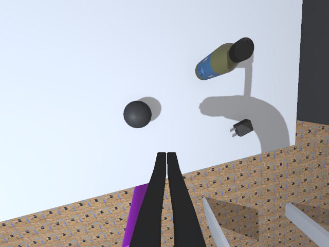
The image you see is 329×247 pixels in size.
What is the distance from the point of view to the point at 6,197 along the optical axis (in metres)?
0.332

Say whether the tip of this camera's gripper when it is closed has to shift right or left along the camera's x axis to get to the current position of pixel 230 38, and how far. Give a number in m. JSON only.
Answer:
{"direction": "right", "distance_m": 0.165}

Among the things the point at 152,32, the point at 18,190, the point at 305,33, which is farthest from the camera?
the point at 305,33

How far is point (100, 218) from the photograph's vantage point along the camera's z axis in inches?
49.24

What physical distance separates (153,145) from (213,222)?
1.234 meters

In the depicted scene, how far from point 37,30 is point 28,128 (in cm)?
23.4

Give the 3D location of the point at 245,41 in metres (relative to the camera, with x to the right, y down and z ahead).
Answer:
(0.117, -0.119, 0.164)

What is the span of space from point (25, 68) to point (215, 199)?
1.732 m

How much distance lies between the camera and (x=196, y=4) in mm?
266

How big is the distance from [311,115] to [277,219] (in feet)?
6.030

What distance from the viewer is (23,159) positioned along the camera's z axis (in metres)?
0.312

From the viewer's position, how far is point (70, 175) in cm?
33.3

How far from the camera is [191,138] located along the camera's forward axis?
0.341 metres

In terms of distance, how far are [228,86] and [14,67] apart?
1.722 feet

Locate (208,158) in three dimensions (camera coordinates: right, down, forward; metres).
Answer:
(0.141, 0.112, 0.362)

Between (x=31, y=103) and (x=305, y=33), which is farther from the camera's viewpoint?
(x=305, y=33)

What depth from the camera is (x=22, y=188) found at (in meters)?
0.329

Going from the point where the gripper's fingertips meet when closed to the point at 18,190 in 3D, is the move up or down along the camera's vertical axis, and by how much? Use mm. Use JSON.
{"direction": "down", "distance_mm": 160}

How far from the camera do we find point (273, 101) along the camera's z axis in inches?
13.28

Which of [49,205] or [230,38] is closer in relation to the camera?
[230,38]

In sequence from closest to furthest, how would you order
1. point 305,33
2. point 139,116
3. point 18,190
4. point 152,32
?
point 139,116 < point 152,32 < point 18,190 < point 305,33

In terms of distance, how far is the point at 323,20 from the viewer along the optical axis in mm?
409

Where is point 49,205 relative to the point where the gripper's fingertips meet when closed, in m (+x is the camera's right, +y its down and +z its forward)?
(-0.354, 0.217, 0.228)

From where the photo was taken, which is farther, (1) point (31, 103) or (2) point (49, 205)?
(2) point (49, 205)

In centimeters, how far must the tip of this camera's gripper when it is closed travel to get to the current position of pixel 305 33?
77.1

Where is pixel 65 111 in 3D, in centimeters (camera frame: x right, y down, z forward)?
(-25.6, -3.0, 29.4)

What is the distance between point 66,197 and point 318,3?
1.078 metres
